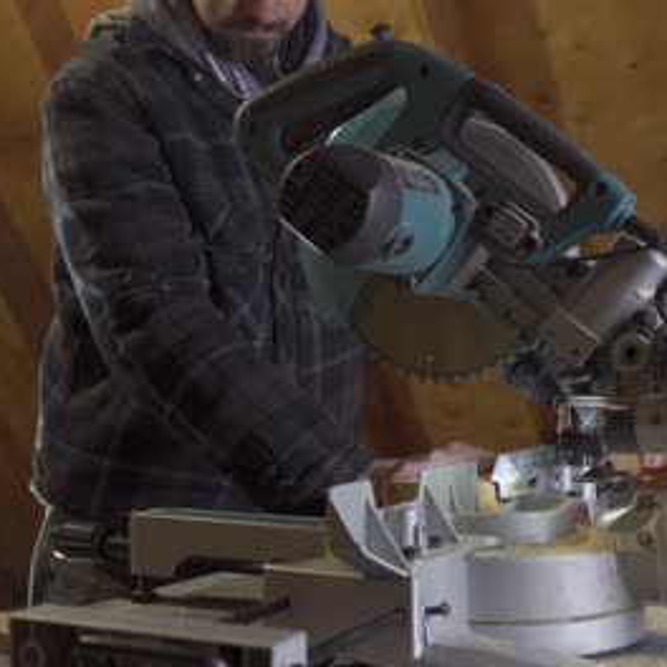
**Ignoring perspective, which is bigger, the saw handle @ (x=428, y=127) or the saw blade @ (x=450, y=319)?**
The saw handle

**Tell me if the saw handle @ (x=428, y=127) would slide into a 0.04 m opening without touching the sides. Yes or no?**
No

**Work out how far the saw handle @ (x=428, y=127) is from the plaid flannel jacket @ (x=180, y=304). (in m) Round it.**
0.4 m

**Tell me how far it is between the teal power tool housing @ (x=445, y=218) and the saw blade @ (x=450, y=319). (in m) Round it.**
0.1 m

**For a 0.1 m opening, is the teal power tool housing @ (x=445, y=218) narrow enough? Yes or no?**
No

